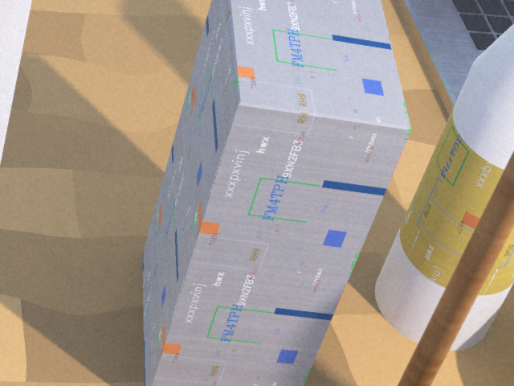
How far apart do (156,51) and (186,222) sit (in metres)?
0.249

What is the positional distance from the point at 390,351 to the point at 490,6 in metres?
0.310

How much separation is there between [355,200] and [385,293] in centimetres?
16.1

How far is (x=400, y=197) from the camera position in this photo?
0.730 metres

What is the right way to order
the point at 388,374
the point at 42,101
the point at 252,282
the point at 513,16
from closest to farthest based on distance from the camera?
the point at 252,282 < the point at 388,374 < the point at 42,101 < the point at 513,16

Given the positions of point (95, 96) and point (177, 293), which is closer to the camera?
point (177, 293)

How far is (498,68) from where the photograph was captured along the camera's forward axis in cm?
56.7

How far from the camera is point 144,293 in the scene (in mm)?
629

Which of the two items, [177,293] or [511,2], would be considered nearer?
[177,293]

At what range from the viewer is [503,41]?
57.1cm

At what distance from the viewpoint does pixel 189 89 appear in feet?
1.890

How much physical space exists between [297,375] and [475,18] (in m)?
0.358

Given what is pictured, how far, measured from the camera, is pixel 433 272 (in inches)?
24.65

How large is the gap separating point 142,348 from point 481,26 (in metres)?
0.354

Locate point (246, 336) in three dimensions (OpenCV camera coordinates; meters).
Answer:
(-0.004, 0.059, 0.555)

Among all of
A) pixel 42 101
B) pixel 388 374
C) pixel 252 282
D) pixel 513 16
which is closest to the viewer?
pixel 252 282

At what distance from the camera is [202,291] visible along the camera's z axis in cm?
53.4

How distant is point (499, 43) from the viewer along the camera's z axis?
1.879 ft

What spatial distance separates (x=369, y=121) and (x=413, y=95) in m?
0.327

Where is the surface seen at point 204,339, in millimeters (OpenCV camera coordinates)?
(-21, 60, 554)

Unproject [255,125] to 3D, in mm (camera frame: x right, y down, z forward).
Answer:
(0, -24, 477)

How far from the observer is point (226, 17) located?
0.515 metres
